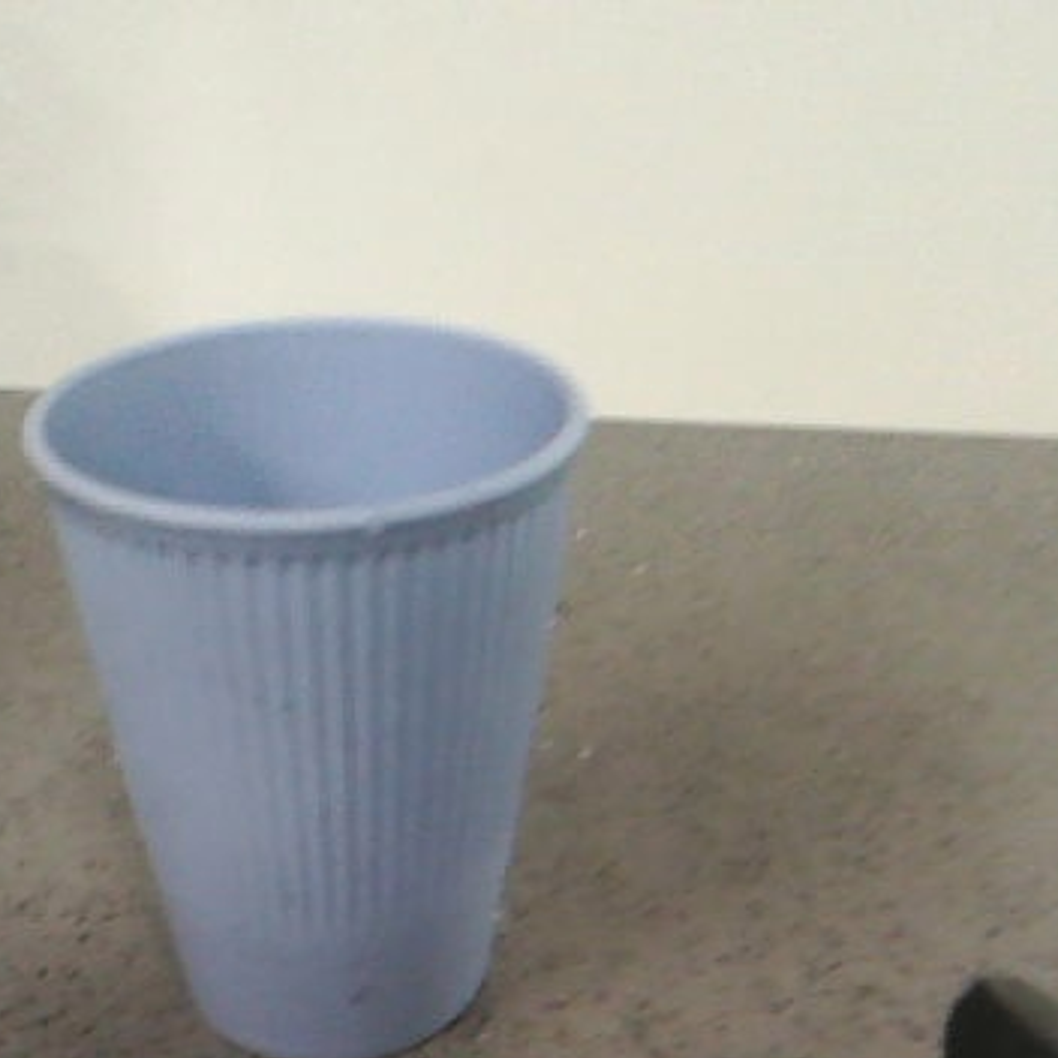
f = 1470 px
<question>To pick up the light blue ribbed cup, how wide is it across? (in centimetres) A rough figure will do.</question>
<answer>7 cm.</answer>
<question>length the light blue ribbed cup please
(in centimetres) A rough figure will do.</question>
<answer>12 cm.</answer>
